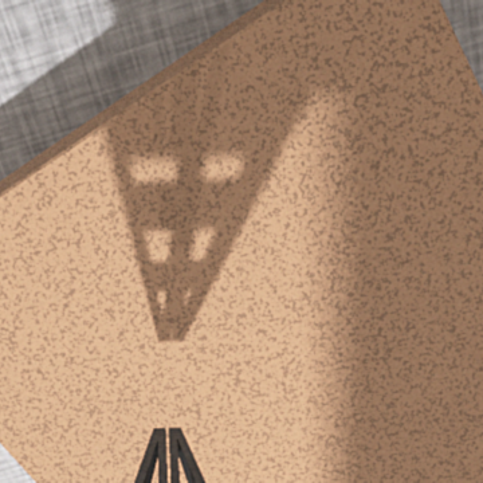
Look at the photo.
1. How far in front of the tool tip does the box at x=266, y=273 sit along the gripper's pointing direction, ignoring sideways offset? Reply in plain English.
The fingertips would draw level with the box at x=266, y=273 after a forward move of 2.6 centimeters.
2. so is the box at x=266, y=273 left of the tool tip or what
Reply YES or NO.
NO
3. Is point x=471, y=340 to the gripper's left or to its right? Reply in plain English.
To reach point x=471, y=340, the hand has to go right.
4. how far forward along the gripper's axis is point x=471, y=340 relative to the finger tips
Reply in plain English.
The axial distance from the jaws to point x=471, y=340 is 2.7 centimeters.
